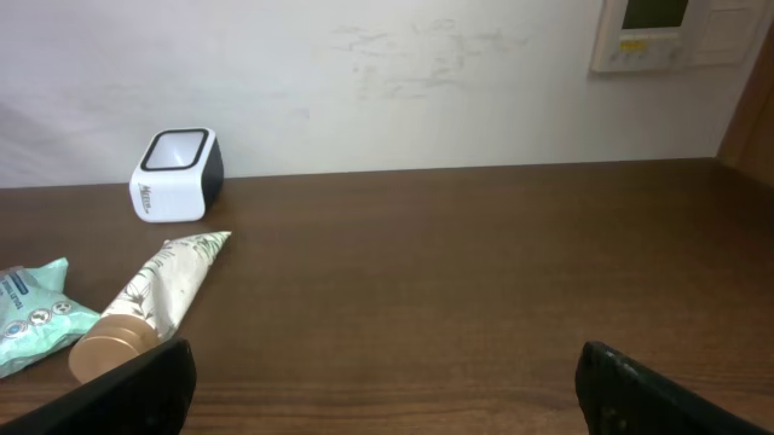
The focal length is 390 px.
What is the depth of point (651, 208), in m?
0.506
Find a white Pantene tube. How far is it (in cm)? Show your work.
Pixel: (143, 314)
Edge pixels: (128, 284), (178, 327)
Apparent size = sqrt((178 - 128)**2 + (327 - 284)**2) = 66 px
True size ~ 5.4 cm
Depth = focal length * true size / apparent size = 390 * 5.4 / 66 = 31.9 cm
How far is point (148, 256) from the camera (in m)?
0.440
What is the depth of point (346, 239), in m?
0.460
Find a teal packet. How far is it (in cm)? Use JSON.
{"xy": [44, 319], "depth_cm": 30.0}
